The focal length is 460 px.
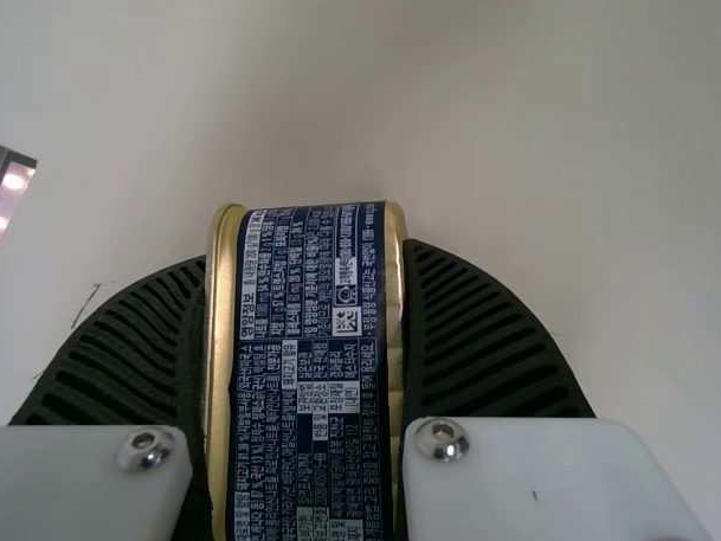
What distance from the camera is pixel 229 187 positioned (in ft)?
0.541

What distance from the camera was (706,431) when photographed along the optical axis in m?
0.126

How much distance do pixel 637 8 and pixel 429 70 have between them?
6.7cm

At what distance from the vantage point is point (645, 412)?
0.130 m

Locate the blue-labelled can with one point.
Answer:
(309, 381)

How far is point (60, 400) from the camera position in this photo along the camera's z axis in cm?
8.2

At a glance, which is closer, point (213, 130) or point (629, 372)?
point (629, 372)

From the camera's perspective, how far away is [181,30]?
0.179 meters

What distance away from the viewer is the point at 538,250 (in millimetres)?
141

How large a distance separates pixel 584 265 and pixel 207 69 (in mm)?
150

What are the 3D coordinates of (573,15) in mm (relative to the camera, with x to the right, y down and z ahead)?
(69, -83, 149)

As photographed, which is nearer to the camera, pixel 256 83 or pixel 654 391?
pixel 654 391

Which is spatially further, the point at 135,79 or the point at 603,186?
the point at 135,79

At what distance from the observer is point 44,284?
0.589 ft

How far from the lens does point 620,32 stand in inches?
5.71

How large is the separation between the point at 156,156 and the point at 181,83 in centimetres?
3.0

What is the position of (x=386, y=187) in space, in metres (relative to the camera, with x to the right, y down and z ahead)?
(0.009, -0.027, 0.153)

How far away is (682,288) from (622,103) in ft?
0.193
